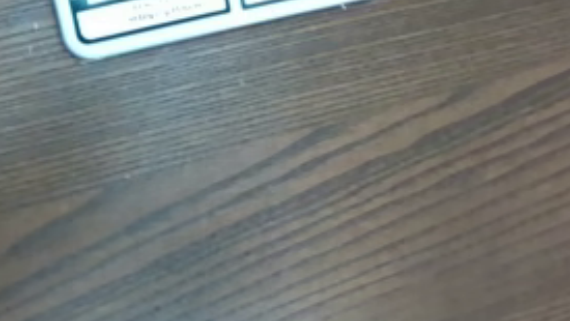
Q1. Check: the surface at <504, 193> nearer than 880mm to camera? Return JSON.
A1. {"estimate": true}

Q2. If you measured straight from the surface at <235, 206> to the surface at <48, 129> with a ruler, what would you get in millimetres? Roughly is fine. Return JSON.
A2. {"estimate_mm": 95}

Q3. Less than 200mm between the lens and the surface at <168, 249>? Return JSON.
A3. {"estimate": false}

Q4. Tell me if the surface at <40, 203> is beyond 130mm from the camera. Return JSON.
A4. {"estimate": true}

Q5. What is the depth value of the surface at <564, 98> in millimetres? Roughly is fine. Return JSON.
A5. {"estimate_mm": 371}

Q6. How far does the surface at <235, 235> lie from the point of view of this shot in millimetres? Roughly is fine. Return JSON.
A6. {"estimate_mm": 325}

